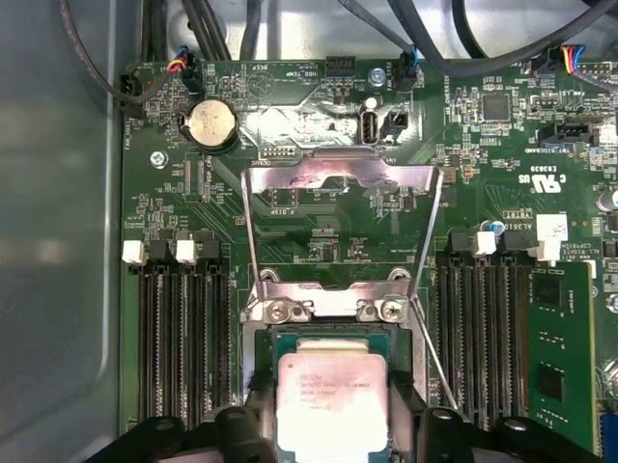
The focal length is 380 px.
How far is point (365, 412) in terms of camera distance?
5.96 inches

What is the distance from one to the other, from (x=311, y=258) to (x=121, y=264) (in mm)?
80

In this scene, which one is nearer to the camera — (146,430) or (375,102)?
(146,430)

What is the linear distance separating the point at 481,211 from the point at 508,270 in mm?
27

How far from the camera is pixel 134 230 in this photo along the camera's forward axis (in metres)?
0.163

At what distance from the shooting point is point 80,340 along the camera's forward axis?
0.138m

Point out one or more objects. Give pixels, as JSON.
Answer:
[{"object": "cover", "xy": [338, 167]}]

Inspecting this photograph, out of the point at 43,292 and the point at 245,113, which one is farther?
the point at 245,113

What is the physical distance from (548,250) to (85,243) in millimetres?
173

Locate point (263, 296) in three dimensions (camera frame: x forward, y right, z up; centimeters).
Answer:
(15.8, -1.8, -2.5)

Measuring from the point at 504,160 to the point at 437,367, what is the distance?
0.305 ft

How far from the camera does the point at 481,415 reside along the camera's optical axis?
0.156 metres

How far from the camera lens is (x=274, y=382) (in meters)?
0.154

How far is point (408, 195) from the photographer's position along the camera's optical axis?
0.537 ft

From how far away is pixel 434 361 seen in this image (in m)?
0.158

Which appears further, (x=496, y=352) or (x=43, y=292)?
(x=496, y=352)

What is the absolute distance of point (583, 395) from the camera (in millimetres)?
129

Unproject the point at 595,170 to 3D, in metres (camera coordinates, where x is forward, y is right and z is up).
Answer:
(0.164, 0.125, 0.028)
